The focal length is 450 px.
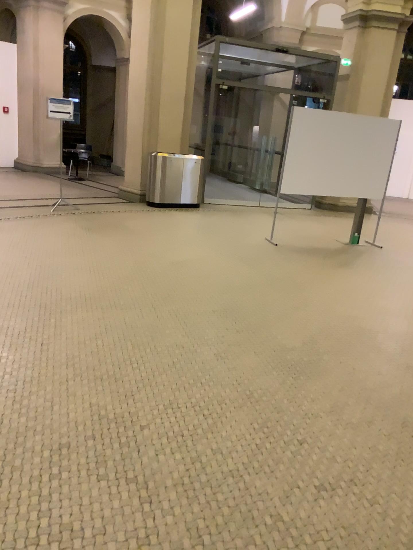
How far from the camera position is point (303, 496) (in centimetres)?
198

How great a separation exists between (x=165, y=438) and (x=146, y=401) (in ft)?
1.09

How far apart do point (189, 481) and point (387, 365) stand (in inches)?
75.4

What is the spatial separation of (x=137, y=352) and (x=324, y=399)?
4.11ft

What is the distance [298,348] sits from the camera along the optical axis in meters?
3.43

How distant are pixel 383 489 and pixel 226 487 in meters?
0.73

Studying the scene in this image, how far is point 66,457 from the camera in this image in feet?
6.74

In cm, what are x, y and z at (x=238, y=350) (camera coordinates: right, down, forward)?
(24, 59, 329)

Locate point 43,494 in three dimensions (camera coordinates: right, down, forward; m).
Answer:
(-0.66, 0.92, 1.85)

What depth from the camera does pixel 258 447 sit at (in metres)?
2.27

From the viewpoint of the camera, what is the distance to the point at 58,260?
480cm

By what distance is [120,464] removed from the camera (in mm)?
2051

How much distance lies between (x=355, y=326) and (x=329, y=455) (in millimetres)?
1876

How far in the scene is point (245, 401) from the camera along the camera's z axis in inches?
105

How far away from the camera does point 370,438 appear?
2.43 meters

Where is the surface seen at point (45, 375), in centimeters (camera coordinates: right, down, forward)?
(-95, 63, 268)

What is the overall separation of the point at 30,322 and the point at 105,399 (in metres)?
1.15

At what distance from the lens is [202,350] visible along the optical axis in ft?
10.6
